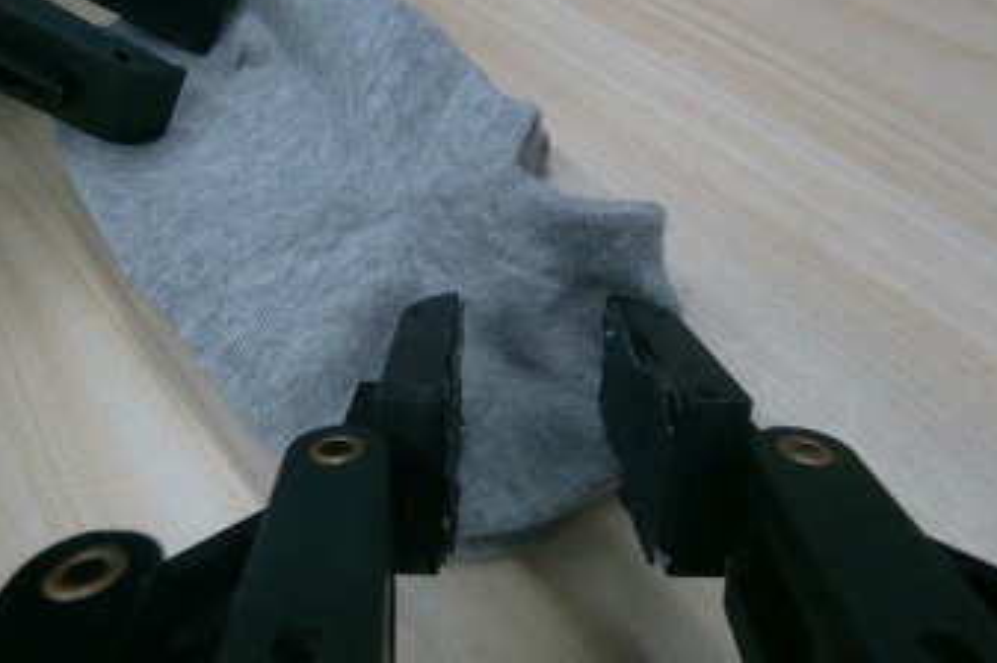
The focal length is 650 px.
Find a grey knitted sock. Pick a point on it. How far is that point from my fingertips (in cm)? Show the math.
Where the fingertips would meet: pixel (526, 344), depth ≈ 11.2 cm
Grey knitted sock: pixel (335, 196), depth ≈ 13.1 cm
Ahead = object depth - fingertip depth = 13.1 - 11.2 = 1.9 cm
Right of the fingertips ≈ -3.7 cm
Down from the fingertips ≈ -2.9 cm
Total distance = √(ahead² + right² + down²) = √(1.9² + (-3.7)² + (-2.9)²) = 5.1 cm
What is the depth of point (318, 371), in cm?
10.4
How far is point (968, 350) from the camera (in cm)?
11.3
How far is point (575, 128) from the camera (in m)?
0.15
